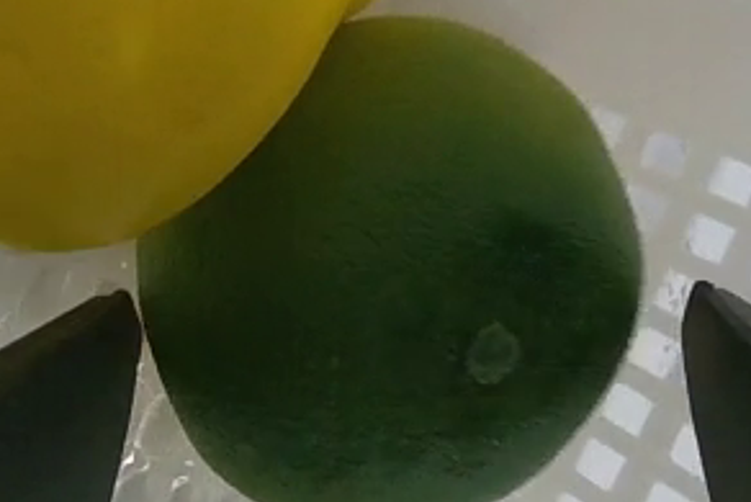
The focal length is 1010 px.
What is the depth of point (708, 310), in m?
0.140
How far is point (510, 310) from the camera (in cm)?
12.4
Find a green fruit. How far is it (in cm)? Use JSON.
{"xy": [392, 307], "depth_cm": 12.0}
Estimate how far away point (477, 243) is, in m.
0.121
